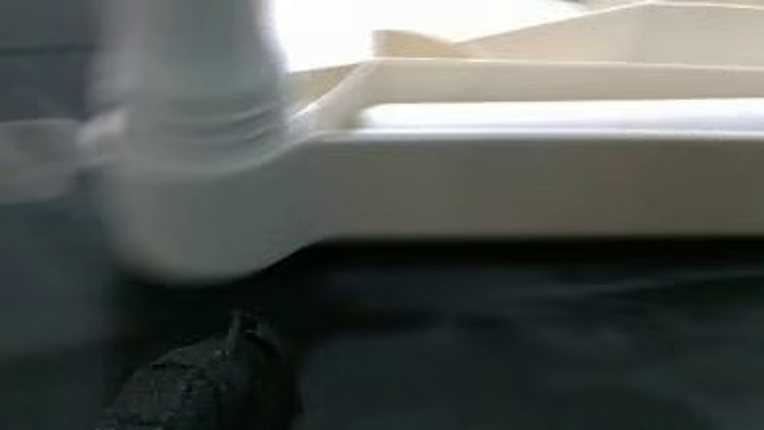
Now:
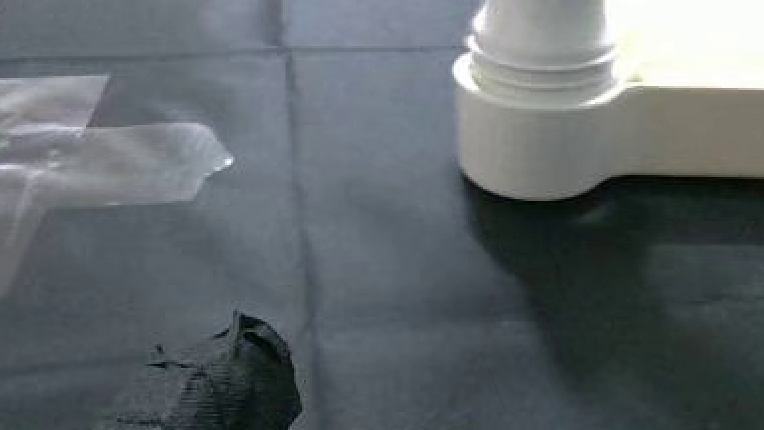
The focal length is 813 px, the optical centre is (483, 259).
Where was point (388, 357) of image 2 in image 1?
hidden
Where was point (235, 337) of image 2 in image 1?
on the gripper
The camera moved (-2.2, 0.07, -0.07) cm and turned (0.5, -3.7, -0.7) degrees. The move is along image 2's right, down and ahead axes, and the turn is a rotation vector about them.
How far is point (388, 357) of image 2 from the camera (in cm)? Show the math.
Match in image 1: hidden, so can't triangulate
Estimated depth ~ 20.7 cm
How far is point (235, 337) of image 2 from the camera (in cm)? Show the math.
Match in image 1: it moves with the camera, so can't triangulate
Estimated depth ~ 9.1 cm
